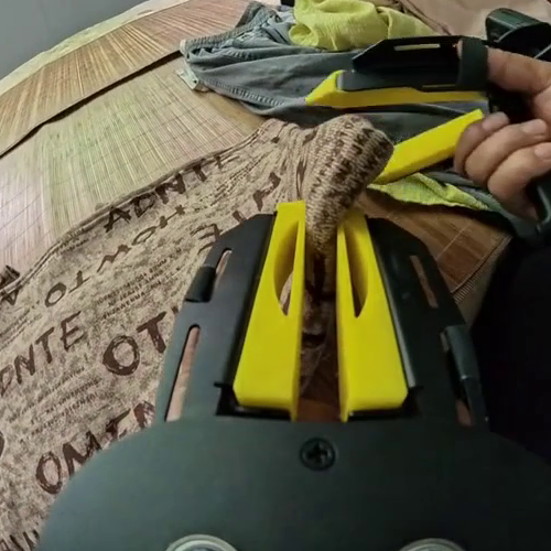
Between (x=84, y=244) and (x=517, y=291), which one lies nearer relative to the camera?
(x=517, y=291)

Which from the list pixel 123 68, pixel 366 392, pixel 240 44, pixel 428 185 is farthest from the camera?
pixel 123 68

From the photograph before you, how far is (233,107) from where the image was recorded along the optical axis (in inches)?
21.19

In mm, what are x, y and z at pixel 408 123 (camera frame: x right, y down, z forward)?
(171, -192, 344)

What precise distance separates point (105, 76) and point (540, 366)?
3.757ft

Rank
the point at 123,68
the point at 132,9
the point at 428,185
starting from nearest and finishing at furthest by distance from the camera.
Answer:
the point at 428,185, the point at 123,68, the point at 132,9

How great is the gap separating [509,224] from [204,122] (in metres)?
0.53

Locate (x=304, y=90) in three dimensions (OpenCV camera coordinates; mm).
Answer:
(40, -279, 417)

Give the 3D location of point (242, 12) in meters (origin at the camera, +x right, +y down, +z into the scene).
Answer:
(-0.148, -0.914, 0.848)

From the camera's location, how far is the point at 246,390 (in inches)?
2.74

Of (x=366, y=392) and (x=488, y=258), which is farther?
(x=488, y=258)

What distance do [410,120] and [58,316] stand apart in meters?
0.51

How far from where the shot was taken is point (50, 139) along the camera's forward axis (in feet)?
2.00

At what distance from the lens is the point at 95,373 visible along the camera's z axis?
29.7cm

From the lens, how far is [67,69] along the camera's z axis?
861 millimetres

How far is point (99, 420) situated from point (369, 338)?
12.11 inches

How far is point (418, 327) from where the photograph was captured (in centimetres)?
7.6

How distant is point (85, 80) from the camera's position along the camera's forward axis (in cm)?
74.8

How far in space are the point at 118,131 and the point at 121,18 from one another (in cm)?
123.7

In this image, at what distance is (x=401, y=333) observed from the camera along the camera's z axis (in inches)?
2.99

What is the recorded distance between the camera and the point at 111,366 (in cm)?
30.0

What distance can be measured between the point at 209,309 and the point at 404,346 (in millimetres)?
52

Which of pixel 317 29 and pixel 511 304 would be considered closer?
pixel 511 304
